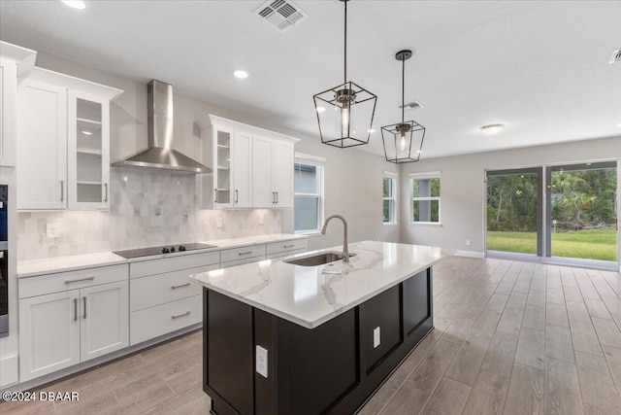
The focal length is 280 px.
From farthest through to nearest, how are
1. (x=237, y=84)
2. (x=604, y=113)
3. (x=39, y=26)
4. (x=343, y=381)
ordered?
(x=604, y=113), (x=237, y=84), (x=39, y=26), (x=343, y=381)

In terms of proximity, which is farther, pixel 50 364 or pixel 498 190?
pixel 498 190

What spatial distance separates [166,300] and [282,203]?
79.5 inches

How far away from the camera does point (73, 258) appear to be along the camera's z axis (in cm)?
254

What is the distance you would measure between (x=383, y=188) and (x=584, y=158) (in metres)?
4.05

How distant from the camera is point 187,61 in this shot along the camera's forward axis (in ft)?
8.69

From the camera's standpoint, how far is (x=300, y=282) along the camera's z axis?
1719mm

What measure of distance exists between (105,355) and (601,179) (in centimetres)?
840

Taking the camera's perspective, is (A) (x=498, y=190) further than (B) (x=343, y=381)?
Yes

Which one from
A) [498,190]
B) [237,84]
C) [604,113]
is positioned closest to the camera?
[237,84]

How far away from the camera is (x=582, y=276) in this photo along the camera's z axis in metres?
5.10

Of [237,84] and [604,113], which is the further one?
[604,113]

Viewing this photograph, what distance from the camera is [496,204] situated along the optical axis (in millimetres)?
6793

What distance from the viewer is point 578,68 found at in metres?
2.73

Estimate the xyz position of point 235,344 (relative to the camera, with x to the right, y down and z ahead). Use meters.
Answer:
(-0.44, 0.81, 1.66)

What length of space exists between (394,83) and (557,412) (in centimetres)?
304

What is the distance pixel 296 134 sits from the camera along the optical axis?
497 cm

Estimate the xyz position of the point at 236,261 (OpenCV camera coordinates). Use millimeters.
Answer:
(-880, 644, 3332)

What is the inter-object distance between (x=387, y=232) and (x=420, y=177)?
186 centimetres

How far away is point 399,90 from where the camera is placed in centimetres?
329

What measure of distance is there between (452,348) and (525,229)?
527cm

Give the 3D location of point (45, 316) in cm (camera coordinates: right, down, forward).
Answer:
(-197, 81, 208)

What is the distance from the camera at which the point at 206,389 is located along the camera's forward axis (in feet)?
6.14
